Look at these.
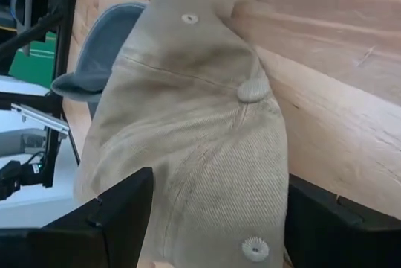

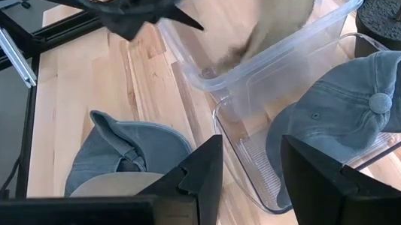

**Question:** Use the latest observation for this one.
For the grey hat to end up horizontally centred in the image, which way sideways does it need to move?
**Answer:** left

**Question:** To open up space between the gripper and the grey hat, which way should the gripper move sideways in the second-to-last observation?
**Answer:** right

